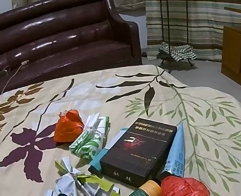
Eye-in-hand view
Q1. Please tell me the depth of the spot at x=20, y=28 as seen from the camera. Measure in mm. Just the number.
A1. 1924

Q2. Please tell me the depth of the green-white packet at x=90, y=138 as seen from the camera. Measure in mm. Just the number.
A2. 251

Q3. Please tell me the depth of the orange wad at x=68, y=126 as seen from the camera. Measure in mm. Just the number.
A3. 262

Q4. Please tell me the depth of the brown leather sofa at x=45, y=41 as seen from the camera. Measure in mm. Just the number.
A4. 2009

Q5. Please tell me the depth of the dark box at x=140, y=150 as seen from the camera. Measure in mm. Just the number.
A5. 213

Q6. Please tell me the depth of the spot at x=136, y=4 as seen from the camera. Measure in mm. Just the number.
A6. 2305

